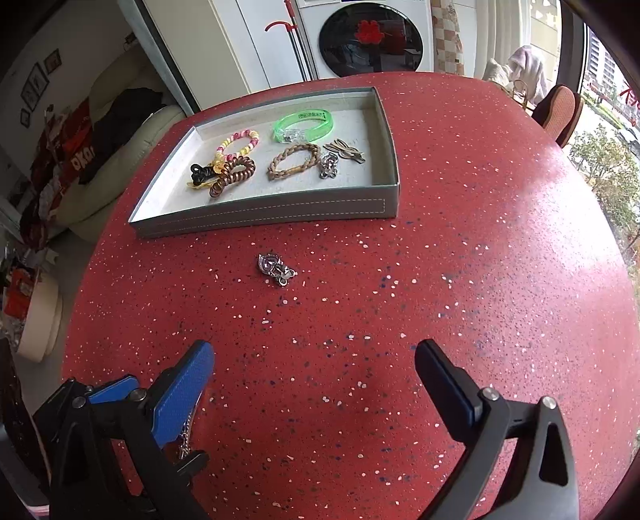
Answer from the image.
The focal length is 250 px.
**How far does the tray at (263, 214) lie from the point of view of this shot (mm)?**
~199 millimetres

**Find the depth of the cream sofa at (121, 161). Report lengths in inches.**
~27.9 inches

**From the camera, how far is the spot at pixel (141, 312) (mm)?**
~204 millimetres

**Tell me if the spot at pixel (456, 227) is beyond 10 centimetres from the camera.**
Yes

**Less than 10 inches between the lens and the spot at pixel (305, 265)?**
Yes

